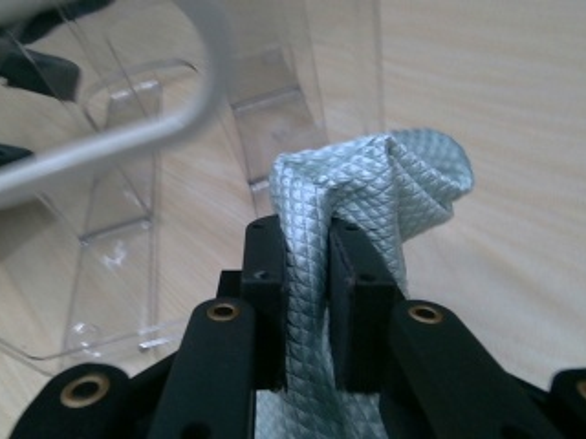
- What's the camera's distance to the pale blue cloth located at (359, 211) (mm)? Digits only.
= 101
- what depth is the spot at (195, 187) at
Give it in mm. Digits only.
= 227
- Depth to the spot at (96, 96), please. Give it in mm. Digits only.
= 330
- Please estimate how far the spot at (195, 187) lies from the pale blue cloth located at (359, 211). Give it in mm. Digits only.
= 147
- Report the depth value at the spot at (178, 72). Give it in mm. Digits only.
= 329
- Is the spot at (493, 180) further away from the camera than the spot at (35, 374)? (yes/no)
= Yes
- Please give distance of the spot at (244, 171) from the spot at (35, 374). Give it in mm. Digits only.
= 143
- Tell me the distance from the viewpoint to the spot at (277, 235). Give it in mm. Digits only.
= 91
